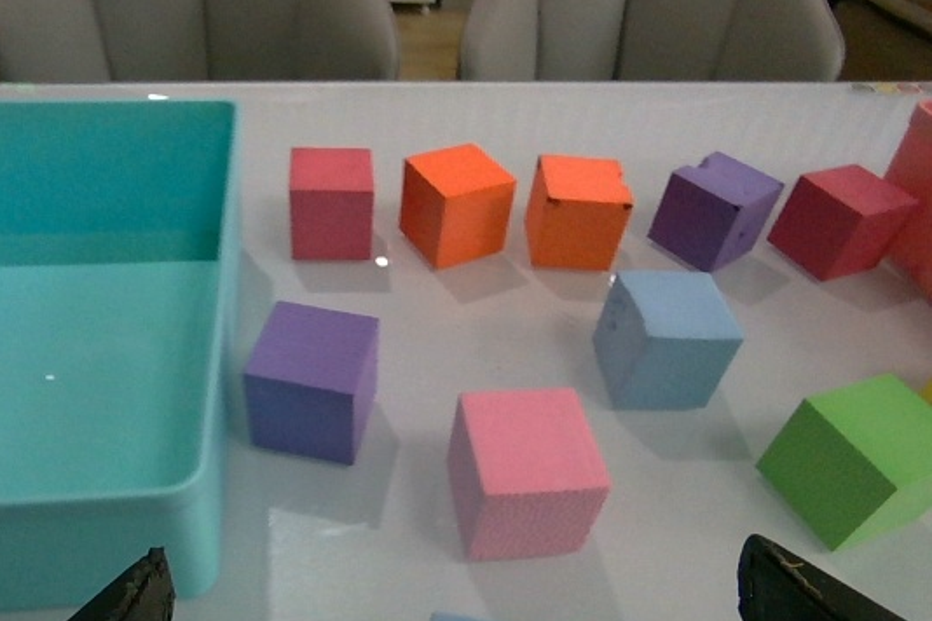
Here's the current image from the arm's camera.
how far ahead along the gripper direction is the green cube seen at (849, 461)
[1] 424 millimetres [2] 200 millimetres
2
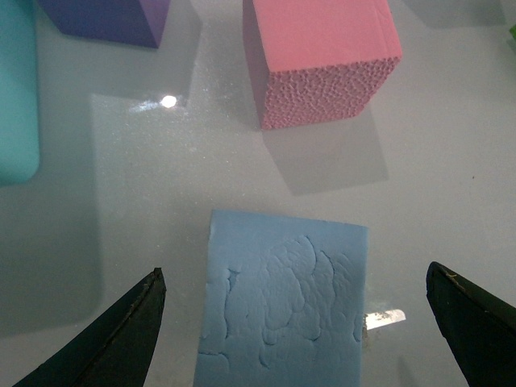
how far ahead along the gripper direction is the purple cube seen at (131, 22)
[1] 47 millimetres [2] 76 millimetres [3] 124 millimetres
3
